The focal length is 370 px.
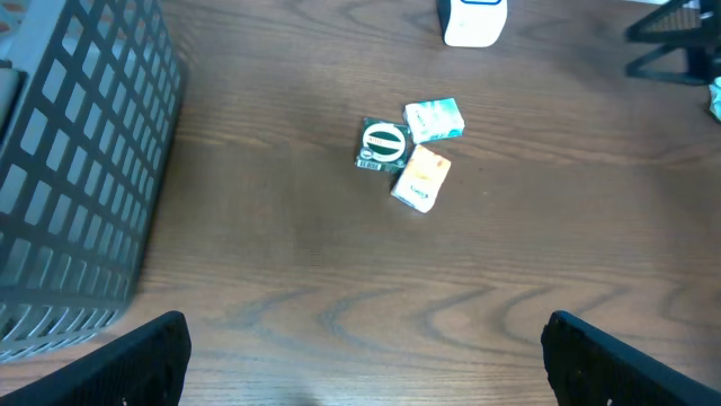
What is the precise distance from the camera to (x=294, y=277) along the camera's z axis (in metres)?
0.43

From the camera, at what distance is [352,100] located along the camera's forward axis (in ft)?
1.71

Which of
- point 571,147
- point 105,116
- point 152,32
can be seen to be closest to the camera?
point 105,116

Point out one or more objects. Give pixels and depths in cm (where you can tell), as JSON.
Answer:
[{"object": "teal packet", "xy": [434, 121], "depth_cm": 49.2}, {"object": "orange packet", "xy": [423, 178], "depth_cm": 46.2}, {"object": "round dark-green tin", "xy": [383, 144], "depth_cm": 47.8}, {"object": "dark grey mesh basket", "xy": [68, 169]}, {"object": "white scanner", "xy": [473, 21], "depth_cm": 54.3}]

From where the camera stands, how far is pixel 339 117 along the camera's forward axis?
50.9 cm

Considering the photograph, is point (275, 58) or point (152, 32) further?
point (275, 58)

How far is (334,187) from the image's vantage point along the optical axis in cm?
47.4

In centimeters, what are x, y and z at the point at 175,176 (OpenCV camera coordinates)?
(-23.3, -3.4, 45.1)

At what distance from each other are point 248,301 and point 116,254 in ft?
0.46

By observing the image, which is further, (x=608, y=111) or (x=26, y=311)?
(x=608, y=111)

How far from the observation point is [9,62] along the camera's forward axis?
0.20 m

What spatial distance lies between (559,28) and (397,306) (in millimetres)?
555

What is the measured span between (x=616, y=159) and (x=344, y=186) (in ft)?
1.37

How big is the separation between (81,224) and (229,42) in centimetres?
35.7

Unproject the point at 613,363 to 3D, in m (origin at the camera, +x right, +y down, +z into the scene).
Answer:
(0.048, 0.030, 0.069)

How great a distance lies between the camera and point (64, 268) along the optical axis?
0.857 ft

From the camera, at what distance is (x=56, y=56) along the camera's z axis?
22.2 cm

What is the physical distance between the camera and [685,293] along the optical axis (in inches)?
19.33
